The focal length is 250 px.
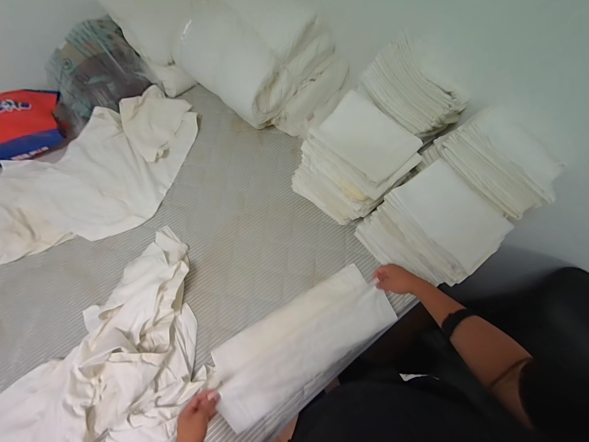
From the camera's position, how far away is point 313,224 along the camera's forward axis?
0.943 metres

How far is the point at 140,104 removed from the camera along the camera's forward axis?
112.9cm

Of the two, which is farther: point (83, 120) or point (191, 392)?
point (83, 120)

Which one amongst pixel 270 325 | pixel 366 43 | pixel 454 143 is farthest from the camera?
pixel 366 43

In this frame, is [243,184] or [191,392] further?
[243,184]

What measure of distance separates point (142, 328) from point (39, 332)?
1.256 feet

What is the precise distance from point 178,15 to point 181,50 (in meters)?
0.169

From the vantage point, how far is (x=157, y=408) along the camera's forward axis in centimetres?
62.9

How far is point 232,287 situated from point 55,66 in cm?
118.6

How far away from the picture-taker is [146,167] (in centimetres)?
107.7

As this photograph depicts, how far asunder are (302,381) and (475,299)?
1001 mm

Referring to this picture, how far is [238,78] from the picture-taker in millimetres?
865

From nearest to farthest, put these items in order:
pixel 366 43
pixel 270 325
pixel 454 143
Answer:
pixel 454 143 → pixel 270 325 → pixel 366 43

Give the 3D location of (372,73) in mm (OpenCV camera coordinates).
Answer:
(230, -435, 739)

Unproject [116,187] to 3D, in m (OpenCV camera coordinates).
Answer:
(-0.729, -0.139, 1.023)

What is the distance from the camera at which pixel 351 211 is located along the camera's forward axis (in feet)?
2.704

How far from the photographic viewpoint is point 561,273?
33.17 inches

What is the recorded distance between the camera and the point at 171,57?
3.614 feet

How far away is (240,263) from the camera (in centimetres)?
90.8

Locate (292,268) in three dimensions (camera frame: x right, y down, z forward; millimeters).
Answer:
(-7, 170, 894)

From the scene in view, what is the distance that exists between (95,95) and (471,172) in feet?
4.751

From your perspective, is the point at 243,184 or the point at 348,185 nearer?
the point at 348,185

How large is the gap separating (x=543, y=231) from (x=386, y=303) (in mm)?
590
